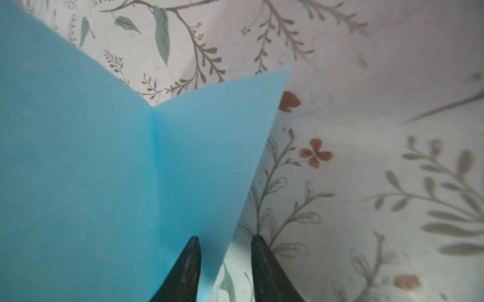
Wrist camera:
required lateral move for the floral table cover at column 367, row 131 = Right.
